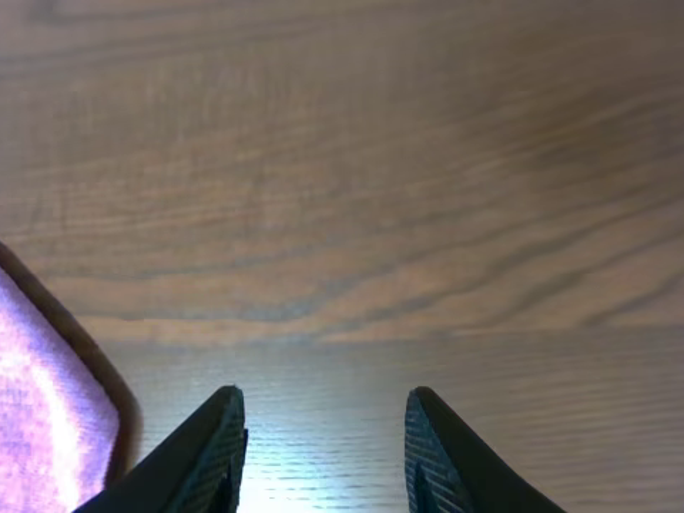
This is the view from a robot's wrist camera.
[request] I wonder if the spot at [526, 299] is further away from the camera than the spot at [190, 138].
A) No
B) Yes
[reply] A
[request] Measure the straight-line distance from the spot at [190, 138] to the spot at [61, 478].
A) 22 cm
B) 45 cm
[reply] A
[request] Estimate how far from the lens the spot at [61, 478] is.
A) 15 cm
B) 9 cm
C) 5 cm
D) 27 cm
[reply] D
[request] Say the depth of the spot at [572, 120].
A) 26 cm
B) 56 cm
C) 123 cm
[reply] A
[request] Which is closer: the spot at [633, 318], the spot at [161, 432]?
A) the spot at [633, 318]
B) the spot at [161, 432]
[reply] A
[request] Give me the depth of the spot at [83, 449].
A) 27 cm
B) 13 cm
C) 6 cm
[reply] A
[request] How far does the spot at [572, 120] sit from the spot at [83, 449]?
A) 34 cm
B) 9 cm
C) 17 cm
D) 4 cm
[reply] A
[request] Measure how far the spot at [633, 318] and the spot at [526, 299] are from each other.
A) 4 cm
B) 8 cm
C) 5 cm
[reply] C
